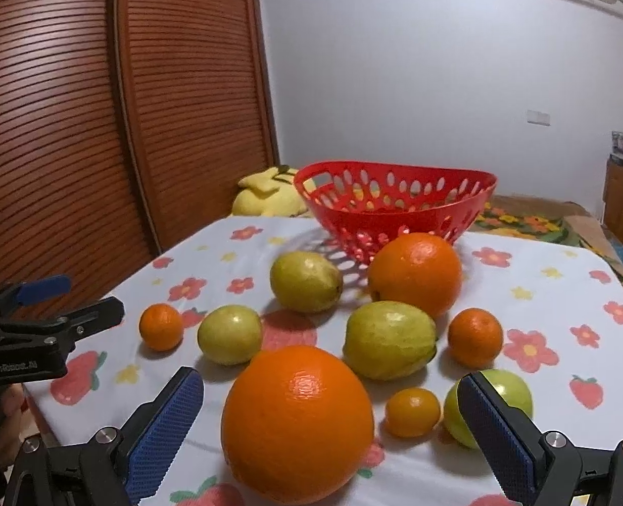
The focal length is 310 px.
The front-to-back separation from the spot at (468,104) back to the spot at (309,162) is 0.71 meters.
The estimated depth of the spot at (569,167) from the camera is 1.56 meters.
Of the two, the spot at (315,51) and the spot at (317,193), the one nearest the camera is the spot at (317,193).
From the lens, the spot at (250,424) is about 0.12 meters away.
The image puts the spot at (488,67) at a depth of 1.54 meters.
